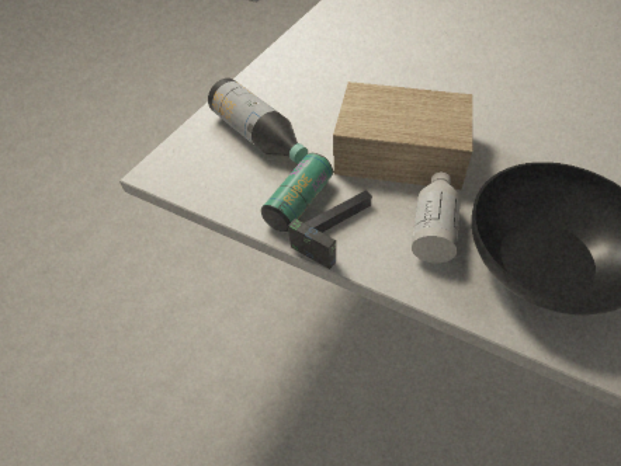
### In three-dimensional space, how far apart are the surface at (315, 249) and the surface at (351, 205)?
approx. 0.10 meters

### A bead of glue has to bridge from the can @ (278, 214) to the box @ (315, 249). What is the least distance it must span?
approx. 0.01 meters

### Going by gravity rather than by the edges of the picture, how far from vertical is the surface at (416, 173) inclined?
approx. 0°

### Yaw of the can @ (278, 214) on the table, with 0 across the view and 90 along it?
approx. 59°

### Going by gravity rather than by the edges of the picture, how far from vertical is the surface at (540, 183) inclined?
approx. 29°

